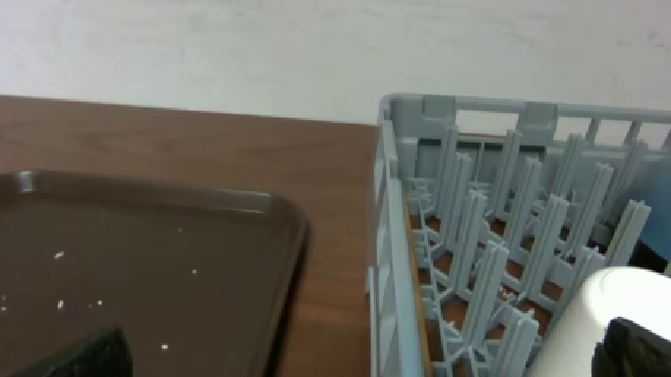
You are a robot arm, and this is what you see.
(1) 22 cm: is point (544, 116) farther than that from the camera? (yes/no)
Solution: Yes.
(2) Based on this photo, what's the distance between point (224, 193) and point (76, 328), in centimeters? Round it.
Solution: ~17 cm
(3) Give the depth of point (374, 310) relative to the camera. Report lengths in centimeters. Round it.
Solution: Somewhere near 29 cm.
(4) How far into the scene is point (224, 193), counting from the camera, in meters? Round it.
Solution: Maybe 0.44 m.
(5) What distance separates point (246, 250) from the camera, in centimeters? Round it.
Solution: Roughly 38 cm.
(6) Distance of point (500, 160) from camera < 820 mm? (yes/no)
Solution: Yes.
